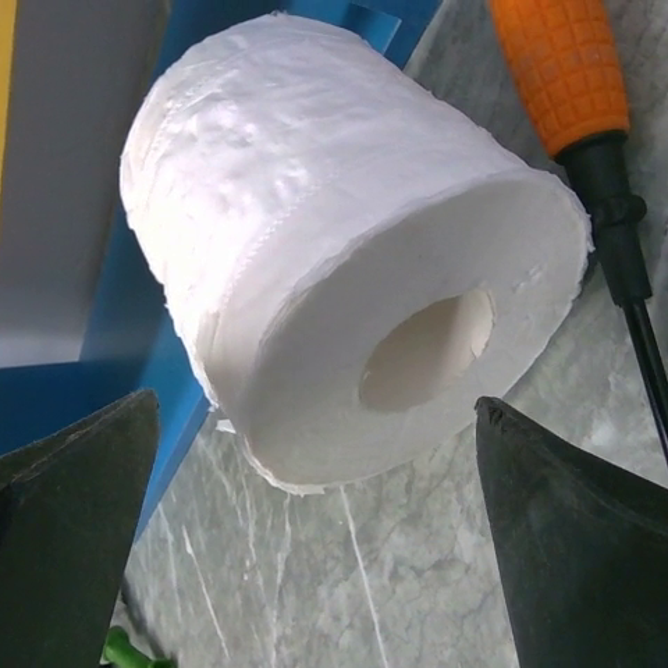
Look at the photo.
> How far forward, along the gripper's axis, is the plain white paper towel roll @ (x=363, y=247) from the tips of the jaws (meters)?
0.005 meters more.
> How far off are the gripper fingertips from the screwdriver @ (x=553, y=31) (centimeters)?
roughly 11.1 centimeters
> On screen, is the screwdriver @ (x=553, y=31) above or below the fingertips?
The screwdriver @ (x=553, y=31) appears above the fingertips in the photo.
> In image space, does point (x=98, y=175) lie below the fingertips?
No.
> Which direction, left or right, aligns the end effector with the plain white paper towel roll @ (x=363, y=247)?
Right, I think.
